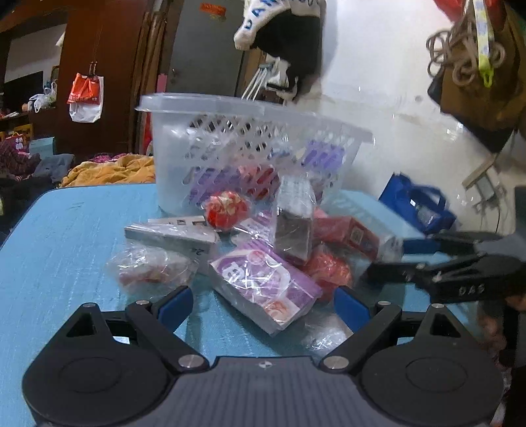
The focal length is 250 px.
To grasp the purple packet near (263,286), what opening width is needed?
Roughly 4.4 centimetres
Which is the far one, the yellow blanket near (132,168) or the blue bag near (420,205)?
The yellow blanket
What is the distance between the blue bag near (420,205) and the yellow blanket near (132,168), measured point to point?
Roughly 117.1 centimetres
